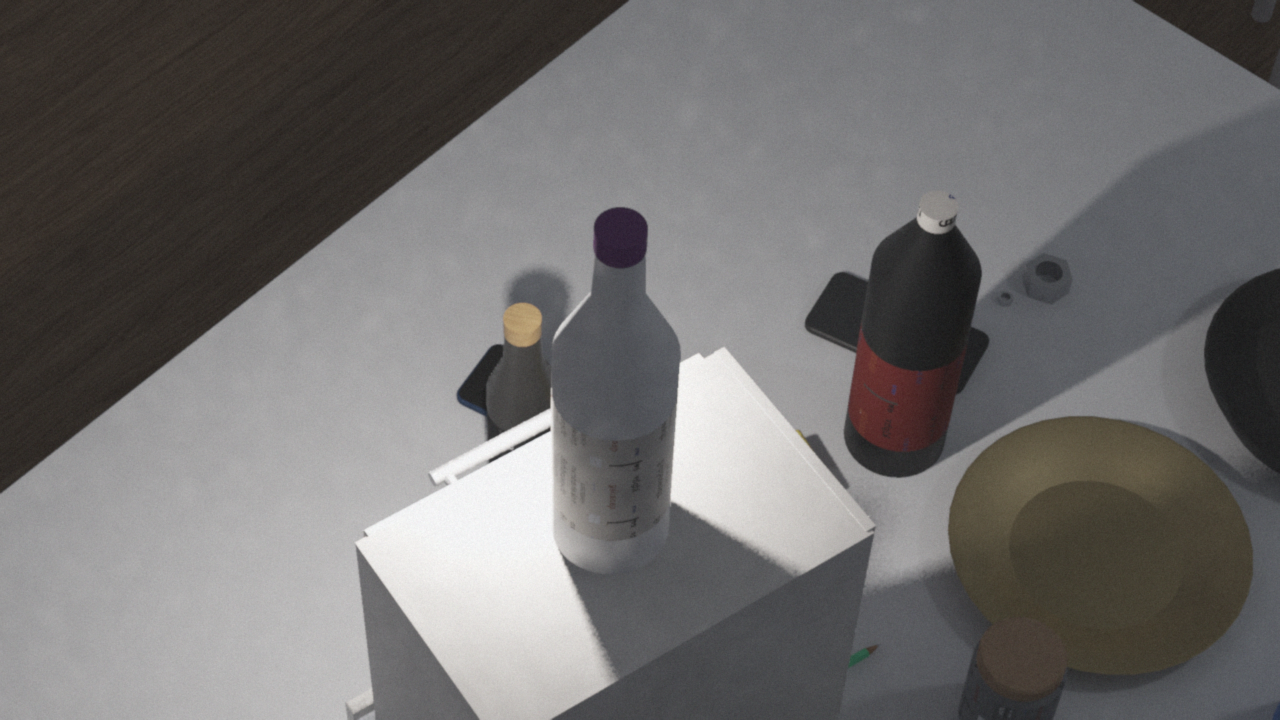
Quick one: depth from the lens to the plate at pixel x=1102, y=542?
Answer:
2.13 m.
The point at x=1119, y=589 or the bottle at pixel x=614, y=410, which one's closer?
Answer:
The bottle at pixel x=614, y=410.
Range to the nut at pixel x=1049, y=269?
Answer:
2.29 m.
